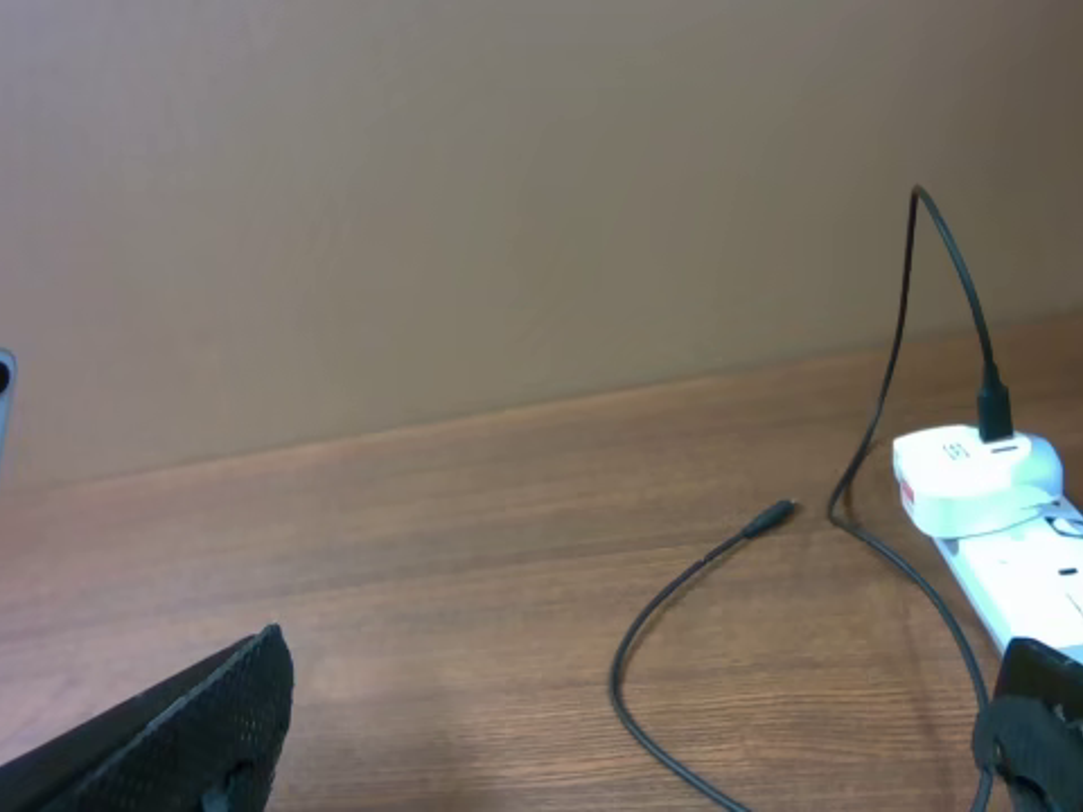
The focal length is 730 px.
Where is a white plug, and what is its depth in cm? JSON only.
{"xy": [978, 486], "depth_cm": 33.0}
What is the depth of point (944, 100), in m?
0.532
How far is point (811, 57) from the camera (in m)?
0.524
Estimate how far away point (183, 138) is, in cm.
57.1
